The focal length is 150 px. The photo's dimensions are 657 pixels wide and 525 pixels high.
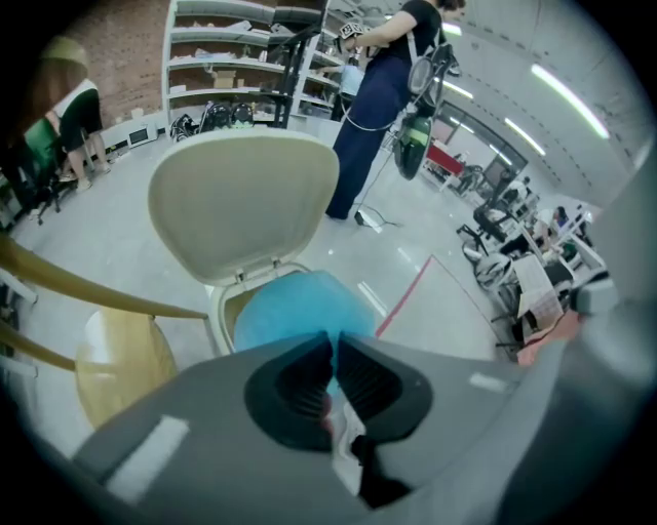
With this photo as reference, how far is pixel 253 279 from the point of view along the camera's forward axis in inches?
10.36

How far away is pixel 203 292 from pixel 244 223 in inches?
24.69

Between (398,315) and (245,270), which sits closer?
(245,270)

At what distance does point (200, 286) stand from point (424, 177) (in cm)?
446.4

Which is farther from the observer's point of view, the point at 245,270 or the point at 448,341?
the point at 448,341

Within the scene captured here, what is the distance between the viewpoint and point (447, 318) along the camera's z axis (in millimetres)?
856

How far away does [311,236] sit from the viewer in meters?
0.258

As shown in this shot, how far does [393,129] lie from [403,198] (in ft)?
12.451

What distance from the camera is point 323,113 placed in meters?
2.420

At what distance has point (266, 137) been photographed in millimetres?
87

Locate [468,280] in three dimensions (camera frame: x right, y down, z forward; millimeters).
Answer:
(1391, 258, 1228)

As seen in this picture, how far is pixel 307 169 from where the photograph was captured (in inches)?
5.19

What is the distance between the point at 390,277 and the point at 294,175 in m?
0.904

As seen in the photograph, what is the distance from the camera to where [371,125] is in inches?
22.71

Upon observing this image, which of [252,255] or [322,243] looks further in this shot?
[322,243]

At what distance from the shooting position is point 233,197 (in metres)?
0.112

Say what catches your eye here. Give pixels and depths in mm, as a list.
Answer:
- raised lid [241,202]: 122 mm

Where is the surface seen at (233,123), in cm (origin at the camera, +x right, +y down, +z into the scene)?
(-127.9, -175.8, 148.7)
